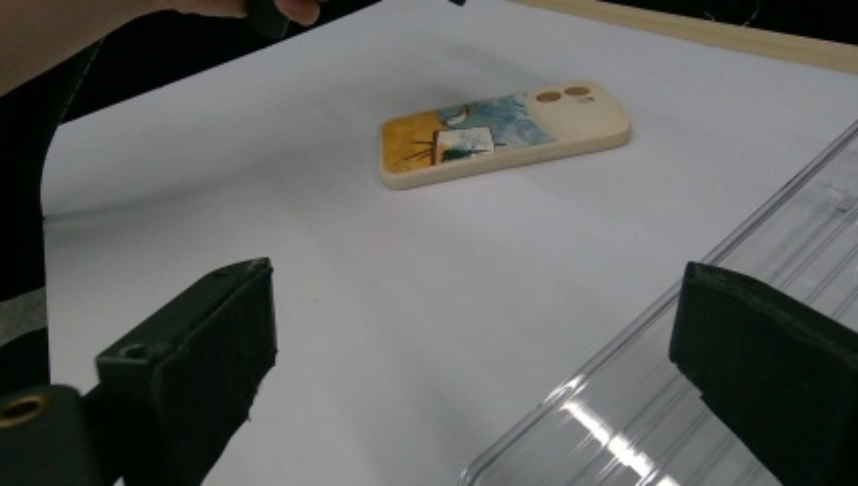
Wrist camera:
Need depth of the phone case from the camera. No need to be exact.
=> roughly 292 millimeters
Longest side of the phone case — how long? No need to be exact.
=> roughly 162 millimeters
